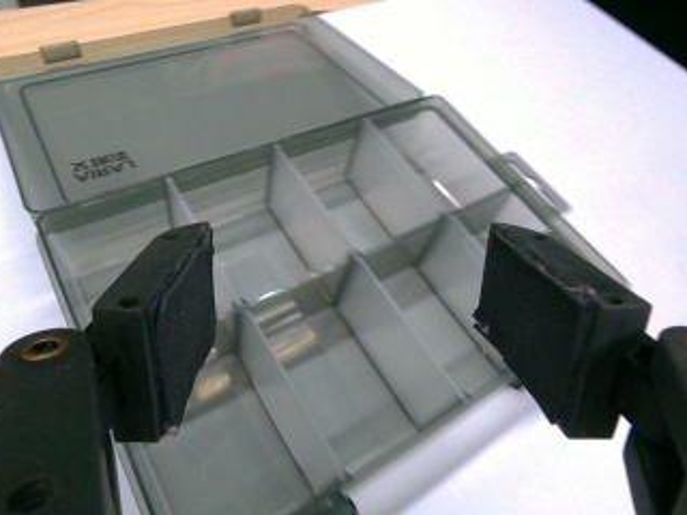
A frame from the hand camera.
The box at x=316, y=280 has a depth from the camera of 17 centimeters.
The surface at x=653, y=121 has a depth from the camera of 35 centimeters.
The surface at x=591, y=219 has a depth from the camera of 28 centimeters.
The surface at x=164, y=447 has a depth from the camera of 16 centimeters.
The surface at x=658, y=207 has a depth from the camera of 30 centimeters.
The surface at x=149, y=365 has a depth from the camera of 7 centimeters.
The camera is separated from the surface at x=660, y=359 by 7 centimeters.
